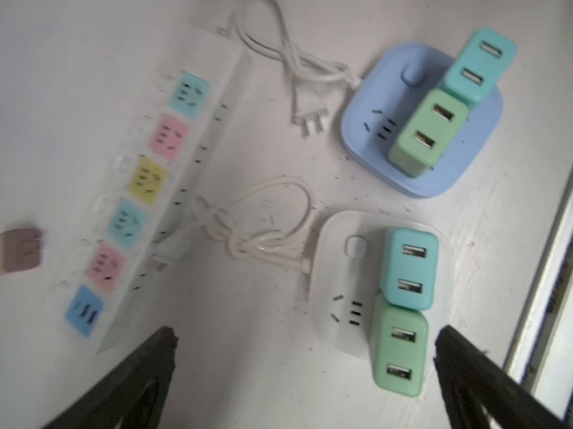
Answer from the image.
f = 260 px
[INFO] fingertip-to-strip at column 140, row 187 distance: 22 cm
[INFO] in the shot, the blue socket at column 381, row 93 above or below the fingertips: above
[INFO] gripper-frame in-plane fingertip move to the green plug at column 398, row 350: right: 5 cm, down: 5 cm
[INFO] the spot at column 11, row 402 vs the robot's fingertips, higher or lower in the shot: lower
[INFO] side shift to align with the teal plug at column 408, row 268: right: 6 cm
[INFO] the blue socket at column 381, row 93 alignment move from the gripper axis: right: 6 cm, up: 6 cm
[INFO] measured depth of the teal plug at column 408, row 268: 15 cm
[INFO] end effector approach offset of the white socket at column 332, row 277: 9 cm
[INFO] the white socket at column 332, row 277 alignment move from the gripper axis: right: 2 cm, down: 6 cm
